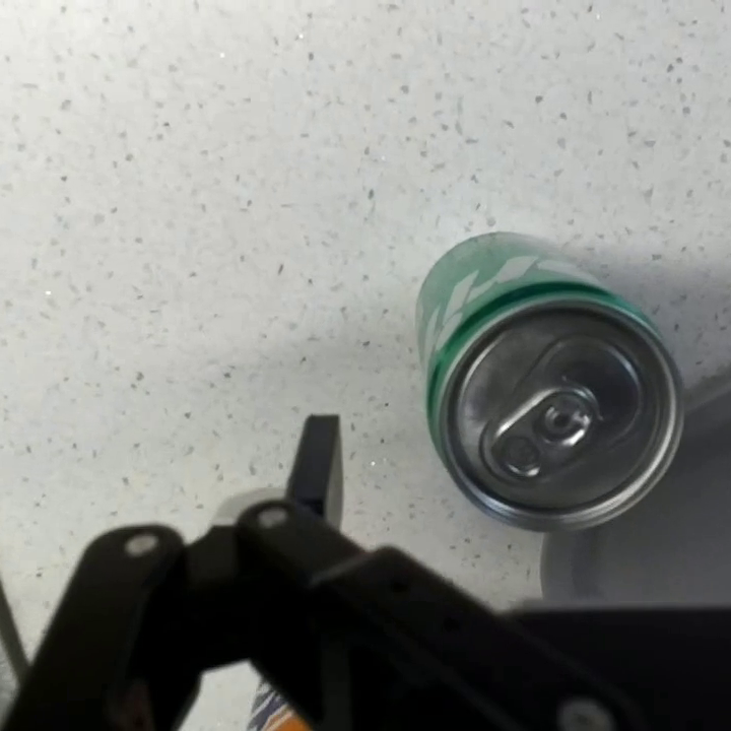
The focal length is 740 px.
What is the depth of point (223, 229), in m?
0.255
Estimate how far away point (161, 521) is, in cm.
28.7
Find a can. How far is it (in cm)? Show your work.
Pixel: (553, 384)
Edges: (426, 394), (674, 363)
Size in the image = √((674 − 426)² + (394 − 363)²) = 250 px
True size ≈ 5.8 cm
Distance = focal length × true size ÷ size in the image = 740 × 5.8 ÷ 250 = 17.2 cm
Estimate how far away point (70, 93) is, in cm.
24.2
